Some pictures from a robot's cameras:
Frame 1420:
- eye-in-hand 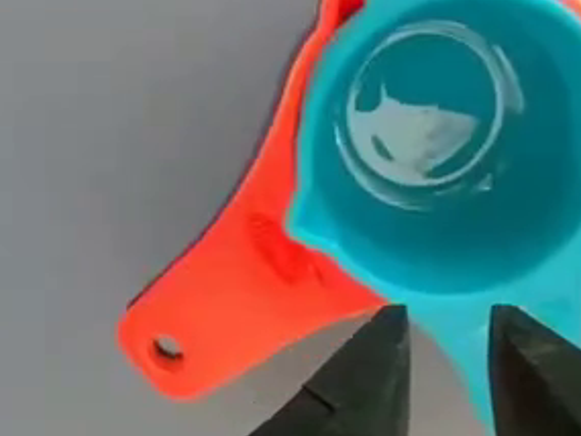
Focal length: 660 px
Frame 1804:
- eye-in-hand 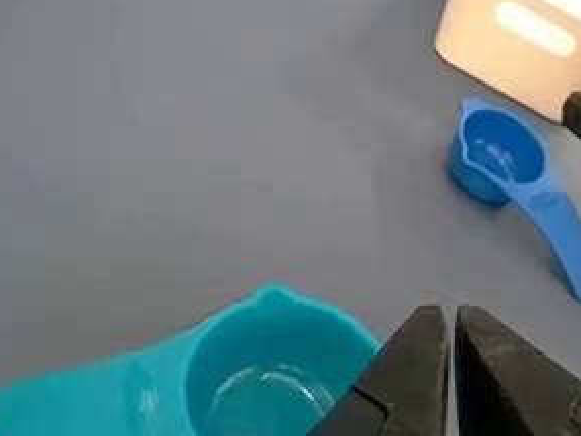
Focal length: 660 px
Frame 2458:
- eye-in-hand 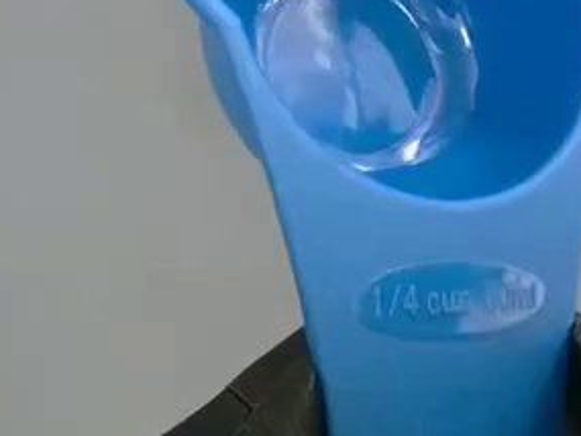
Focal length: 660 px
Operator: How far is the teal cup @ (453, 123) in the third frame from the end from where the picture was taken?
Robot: Estimated at 19.1 cm.
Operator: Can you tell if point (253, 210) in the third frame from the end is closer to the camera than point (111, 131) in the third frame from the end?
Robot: yes
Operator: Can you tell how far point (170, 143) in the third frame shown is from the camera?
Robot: It's 29.4 cm away.
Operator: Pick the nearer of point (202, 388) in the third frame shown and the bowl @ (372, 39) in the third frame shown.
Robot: That would be the bowl @ (372, 39) in the third frame shown.
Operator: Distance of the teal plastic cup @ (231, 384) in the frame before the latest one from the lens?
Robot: 24.6 cm, roughly.
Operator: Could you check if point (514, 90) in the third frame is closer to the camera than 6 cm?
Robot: no
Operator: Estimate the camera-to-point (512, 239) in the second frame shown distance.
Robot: Roughly 37.6 cm.
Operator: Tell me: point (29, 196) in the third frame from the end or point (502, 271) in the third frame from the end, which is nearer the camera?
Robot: Point (502, 271) in the third frame from the end is nearer the lens.
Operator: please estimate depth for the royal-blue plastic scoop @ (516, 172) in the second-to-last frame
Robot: It's 39.4 cm away.
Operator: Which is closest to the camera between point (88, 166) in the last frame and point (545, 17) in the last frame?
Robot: Closer: point (545, 17) in the last frame
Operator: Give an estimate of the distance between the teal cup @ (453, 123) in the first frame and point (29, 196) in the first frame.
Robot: Roughly 14.2 cm in a straight line.
